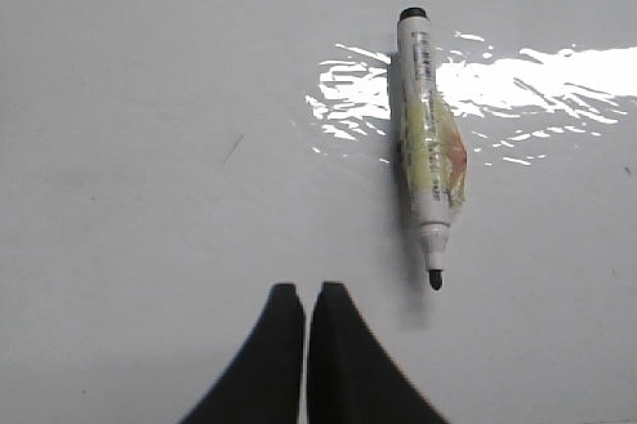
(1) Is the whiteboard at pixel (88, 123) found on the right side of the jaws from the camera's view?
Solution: No
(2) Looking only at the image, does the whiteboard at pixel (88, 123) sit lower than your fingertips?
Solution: No
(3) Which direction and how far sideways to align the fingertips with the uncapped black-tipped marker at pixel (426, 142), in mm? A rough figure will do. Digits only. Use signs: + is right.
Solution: 53
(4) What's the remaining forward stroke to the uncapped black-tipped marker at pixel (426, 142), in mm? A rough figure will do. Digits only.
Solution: 154
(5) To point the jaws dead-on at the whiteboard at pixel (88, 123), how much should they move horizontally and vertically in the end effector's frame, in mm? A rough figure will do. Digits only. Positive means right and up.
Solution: -100, -22
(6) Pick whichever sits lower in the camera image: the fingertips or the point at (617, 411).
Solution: The point at (617, 411)
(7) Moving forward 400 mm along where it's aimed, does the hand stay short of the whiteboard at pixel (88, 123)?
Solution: No
